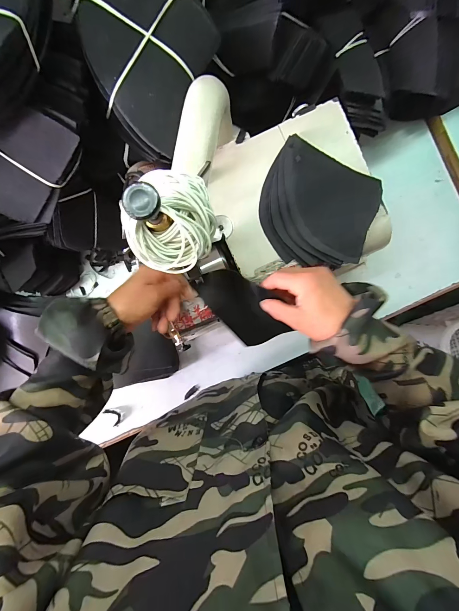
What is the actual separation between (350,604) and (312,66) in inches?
20.32

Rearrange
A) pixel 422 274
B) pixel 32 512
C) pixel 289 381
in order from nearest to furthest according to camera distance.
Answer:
pixel 32 512 → pixel 289 381 → pixel 422 274

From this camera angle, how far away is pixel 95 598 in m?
0.190

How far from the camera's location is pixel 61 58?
0.268 meters

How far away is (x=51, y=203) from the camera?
1.117 feet

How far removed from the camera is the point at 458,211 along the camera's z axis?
0.517m

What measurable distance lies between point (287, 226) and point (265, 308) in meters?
0.123

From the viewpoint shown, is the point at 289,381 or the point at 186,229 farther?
the point at 289,381

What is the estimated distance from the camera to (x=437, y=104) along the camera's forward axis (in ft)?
1.570

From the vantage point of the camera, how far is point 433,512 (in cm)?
22.8

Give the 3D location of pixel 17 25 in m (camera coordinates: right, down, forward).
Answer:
(-0.176, -0.233, 0.222)

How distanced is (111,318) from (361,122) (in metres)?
0.456

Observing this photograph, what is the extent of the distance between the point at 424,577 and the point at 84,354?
313mm

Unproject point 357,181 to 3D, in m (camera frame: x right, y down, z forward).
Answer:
(0.171, -0.166, 0.367)

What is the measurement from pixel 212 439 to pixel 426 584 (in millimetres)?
210

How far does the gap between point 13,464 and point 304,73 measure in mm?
547

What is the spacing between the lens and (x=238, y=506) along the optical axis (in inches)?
8.78

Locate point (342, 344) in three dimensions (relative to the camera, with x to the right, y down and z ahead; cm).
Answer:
(10.9, 3.8, 26.5)

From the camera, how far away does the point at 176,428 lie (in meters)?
0.360

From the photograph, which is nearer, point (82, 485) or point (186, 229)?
point (186, 229)

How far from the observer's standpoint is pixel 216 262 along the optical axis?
387 mm

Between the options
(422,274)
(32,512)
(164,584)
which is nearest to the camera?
(164,584)

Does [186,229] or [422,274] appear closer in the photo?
[186,229]
